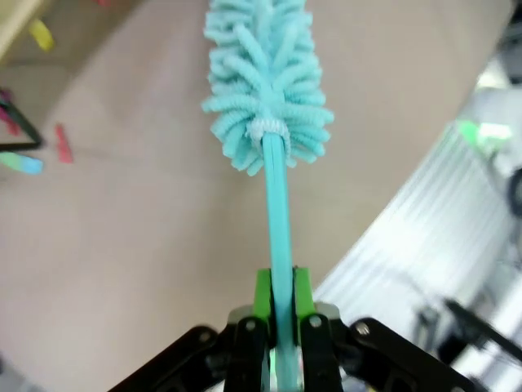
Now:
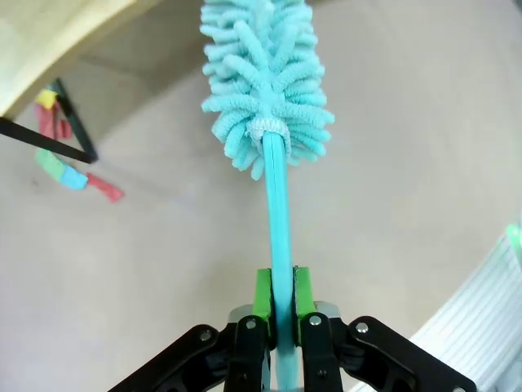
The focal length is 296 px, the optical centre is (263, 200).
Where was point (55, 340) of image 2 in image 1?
[52, 304]
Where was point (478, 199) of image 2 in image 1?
[405, 100]
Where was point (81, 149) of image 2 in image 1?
[32, 140]
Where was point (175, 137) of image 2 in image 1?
[99, 106]
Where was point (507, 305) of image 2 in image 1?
[477, 202]
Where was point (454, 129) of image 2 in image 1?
[366, 35]
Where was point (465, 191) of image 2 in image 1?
[387, 94]
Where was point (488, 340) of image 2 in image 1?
[461, 239]
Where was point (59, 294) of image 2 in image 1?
[44, 263]
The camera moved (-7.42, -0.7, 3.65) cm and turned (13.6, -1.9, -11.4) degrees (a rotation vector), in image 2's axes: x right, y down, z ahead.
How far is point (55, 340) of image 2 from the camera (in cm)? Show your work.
Same point in image 1: (52, 304)
Lens distortion: too large to triangulate
Estimated depth ≈ 27.1 cm
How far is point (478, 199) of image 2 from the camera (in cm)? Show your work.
Same point in image 1: (405, 100)
Lens distortion: too large to triangulate
Estimated depth ≈ 33.1 cm
